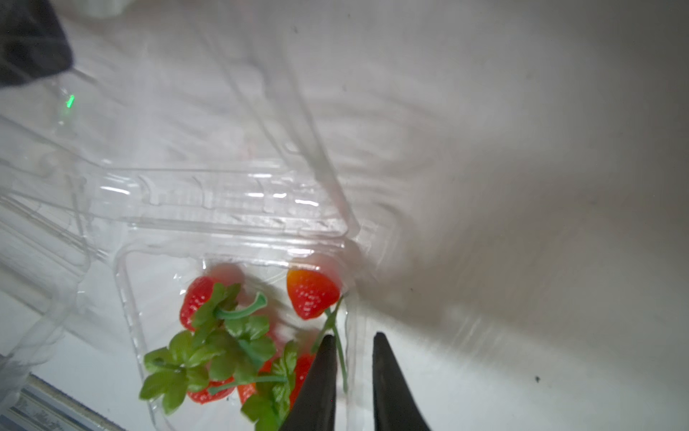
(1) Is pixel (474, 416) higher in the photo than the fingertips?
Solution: no
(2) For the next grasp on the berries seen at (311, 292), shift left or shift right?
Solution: left
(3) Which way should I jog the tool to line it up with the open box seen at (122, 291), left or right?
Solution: left
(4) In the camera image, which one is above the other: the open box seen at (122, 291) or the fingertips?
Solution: the open box seen at (122, 291)
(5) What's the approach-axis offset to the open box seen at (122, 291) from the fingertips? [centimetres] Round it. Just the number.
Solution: 4
